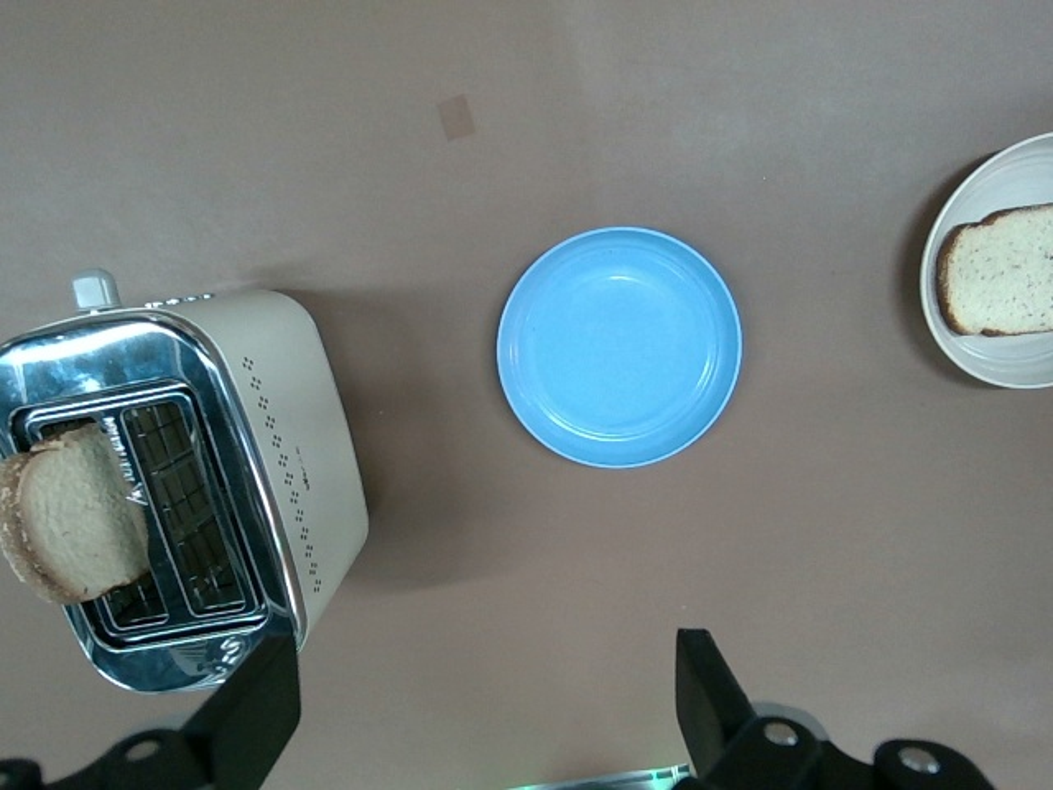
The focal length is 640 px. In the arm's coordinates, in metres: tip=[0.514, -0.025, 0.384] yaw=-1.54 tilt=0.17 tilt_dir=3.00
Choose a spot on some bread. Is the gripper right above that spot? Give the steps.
Bread: pixel (71, 527)
Going straight down, the gripper lands at: (532, 357)
Error right in the picture ≈ -0.266 m
Error up in the picture ≈ -0.058 m
Picture right, in the arm's axes = (cos(yaw), sin(yaw)) = (cos(-1.54), sin(-1.54)) = (0.031, -1.000)
Picture up, in the arm's axes = (-sin(yaw), cos(yaw)) = (1.000, 0.031)
Move = error right × picture right + error up × picture up = -0.266 × (0.031, -1.000) + (-0.058) × (1.000, 0.031) = (-0.066, 0.264) m
Target = tip + move = (0.514, -0.025) + (-0.066, 0.264) = (0.448, 0.239) m
Length of the move = √((-0.066)² + 0.264²) = 0.272 m
Lined up (within 0.02 m)? 0.272 ≥ 0.02, so no
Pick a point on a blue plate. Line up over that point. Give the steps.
Blue plate: pixel (619, 336)
Going straight down, the gripper lands at: (532, 357)
Error right in the picture ≈ 0.073 m
Error up in the picture ≈ 0.016 m
Picture right, in the arm's axes = (cos(yaw), sin(yaw)) = (cos(-1.54), sin(-1.54)) = (0.031, -1.000)
Picture up, in the arm's axes = (-sin(yaw), cos(yaw)) = (1.000, 0.031)
Move = error right × picture right + error up × picture up = 0.073 × (0.031, -1.000) + 0.016 × (1.000, 0.031) = (0.018, -0.073) m
Target = tip + move = (0.514, -0.025) + (0.018, -0.073) = (0.532, -0.098) m
Length of the move = √(0.018² + (-0.073)²) = 0.075 m
Lined up to begin with (within 0.02 m)? 0.075 ≥ 0.02, so no
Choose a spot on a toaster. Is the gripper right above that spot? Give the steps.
Toaster: pixel (209, 390)
Going straight down, the gripper lands at: (532, 357)
Error right in the picture ≈ -0.184 m
Error up in the picture ≈ 0.017 m (measured parallel to the ground, though from here the point appears below the landing spot)
Picture right, in the arm's axes = (cos(yaw), sin(yaw)) = (cos(-1.54), sin(-1.54)) = (0.031, -1.000)
Picture up, in the arm's axes = (-sin(yaw), cos(yaw)) = (1.000, 0.031)
Move = error right × picture right + error up × picture up = -0.184 × (0.031, -1.000) + 0.017 × (1.000, 0.031) = (0.011, 0.185) m
Target = tip + move = (0.514, -0.025) + (0.011, 0.185) = (0.525, 0.160) m
Length of the move = √(0.011² + 0.185²) = 0.185 m
Lined up (within 0.02 m)? 0.185 ≥ 0.02, so no
